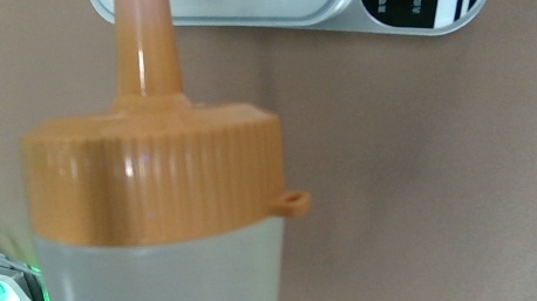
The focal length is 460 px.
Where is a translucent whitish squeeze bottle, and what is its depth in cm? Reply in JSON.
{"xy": [160, 200], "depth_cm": 8.3}
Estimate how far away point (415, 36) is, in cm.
21.5
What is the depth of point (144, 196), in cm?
8.3
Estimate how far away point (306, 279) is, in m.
0.323
